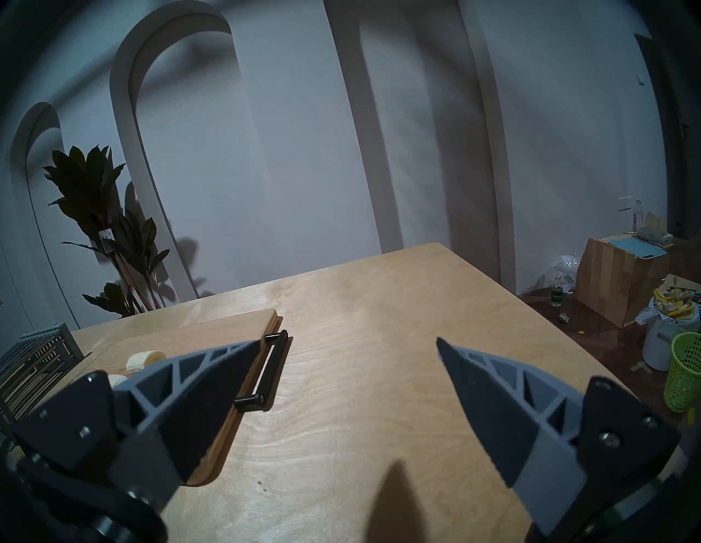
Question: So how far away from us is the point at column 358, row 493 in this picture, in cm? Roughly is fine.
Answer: 15 cm

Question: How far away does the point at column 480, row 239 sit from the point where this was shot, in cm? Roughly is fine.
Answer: 171 cm

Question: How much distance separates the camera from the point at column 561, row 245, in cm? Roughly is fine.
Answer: 150 cm

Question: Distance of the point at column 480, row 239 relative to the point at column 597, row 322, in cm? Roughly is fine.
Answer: 83 cm

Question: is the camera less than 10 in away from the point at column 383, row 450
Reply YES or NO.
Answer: YES

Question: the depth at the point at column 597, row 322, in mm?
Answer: 1162 mm

